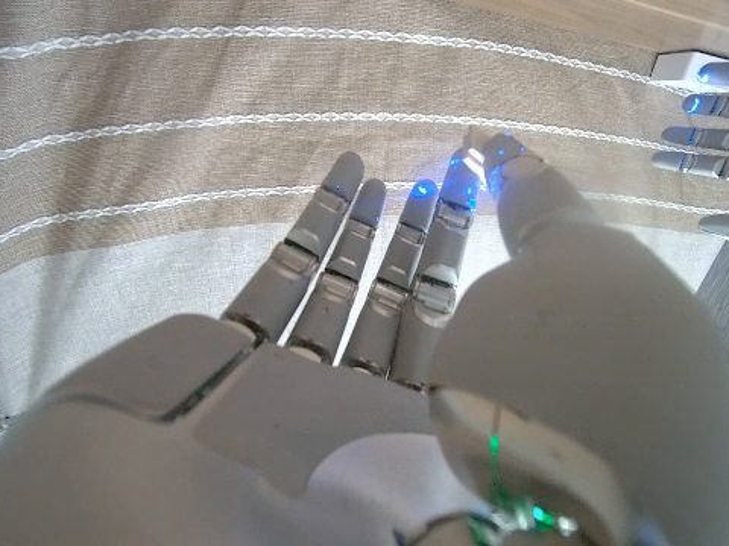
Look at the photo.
Q: So how far is the spot at pixel [9, 349] from the spot at pixel [183, 185]? Measure in cm.
A: roughly 43.7 cm
Q: In this photo, does the spot at pixel [257, 122] lie less than 30 cm from the point the shot was taken from?
A: no
Q: Tell me the distance between the camera and the spot at pixel [385, 114]. Measure in cm.
A: roughly 58.1 cm
Q: What is the depth value of the spot at pixel [183, 185]? Measure in cm.
A: roughly 58.5 cm
Q: What depth would a depth sensor at the camera report for the spot at pixel [2, 29]? Measure in cm.
A: roughly 47.2 cm
Q: Between the spot at pixel [385, 114] and the spot at pixel [261, 225], what's the distance? Measure in cm.
A: roughly 27.9 cm
Q: In this picture, how far from the camera is the spot at pixel [75, 84]? Measure in cm.
A: roughly 52.3 cm
